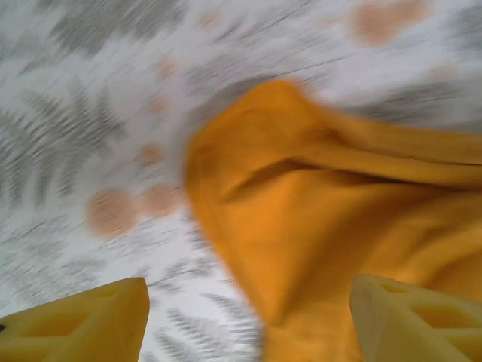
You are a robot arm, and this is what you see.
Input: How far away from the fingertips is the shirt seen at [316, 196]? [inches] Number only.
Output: 6.3
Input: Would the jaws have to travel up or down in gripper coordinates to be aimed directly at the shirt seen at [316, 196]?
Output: down
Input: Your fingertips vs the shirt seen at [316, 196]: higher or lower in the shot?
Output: lower
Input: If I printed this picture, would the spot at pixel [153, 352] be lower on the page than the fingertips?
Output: yes
